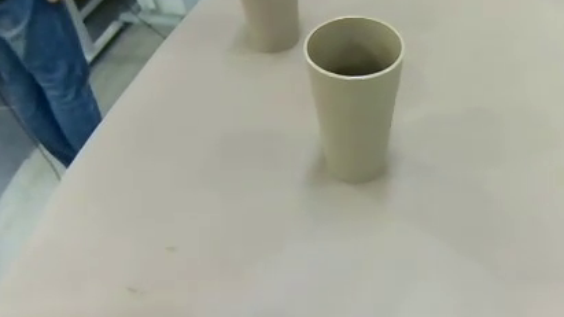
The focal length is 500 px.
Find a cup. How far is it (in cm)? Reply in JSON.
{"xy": [354, 55], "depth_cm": 46.9}
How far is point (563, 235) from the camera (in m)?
0.47
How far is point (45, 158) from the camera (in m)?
1.82
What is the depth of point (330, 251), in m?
0.49
